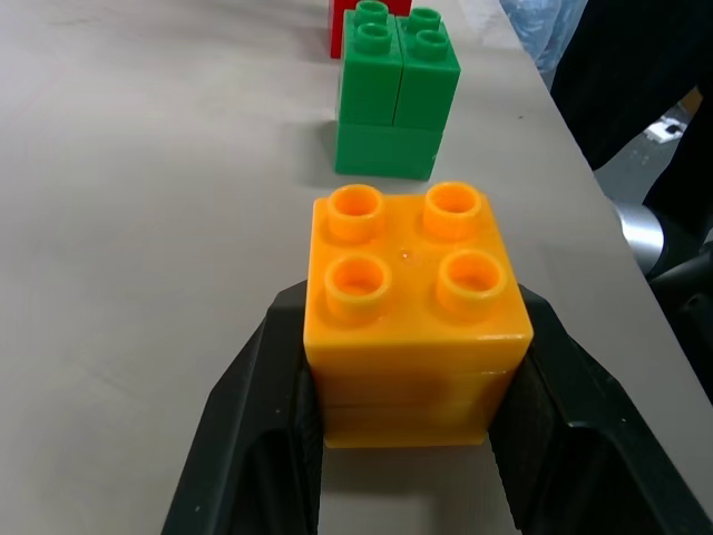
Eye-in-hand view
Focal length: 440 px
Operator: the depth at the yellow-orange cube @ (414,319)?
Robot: 2.6 inches
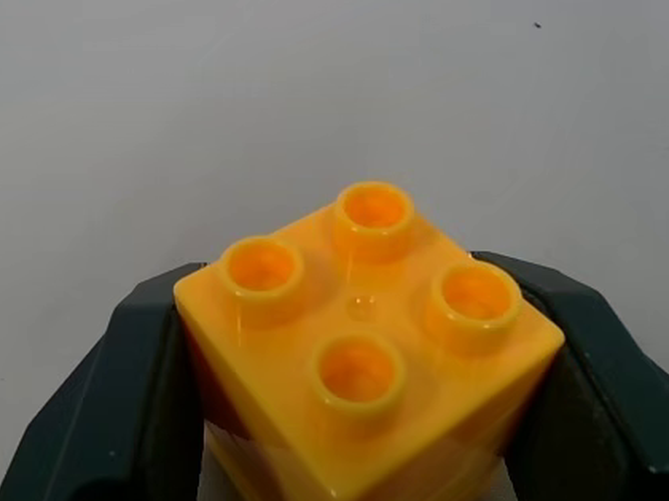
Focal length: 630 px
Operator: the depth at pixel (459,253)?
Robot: 3.2 inches
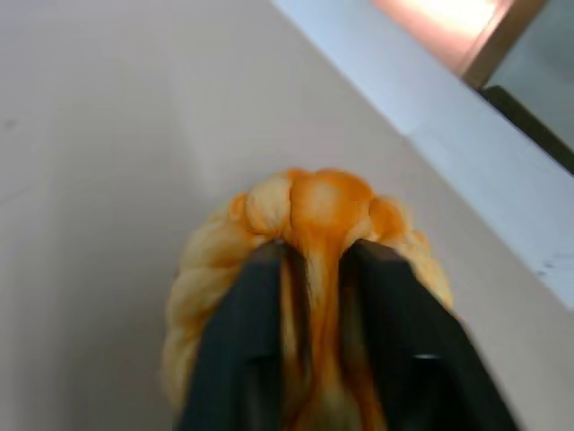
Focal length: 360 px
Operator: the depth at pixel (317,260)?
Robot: 3.3 inches
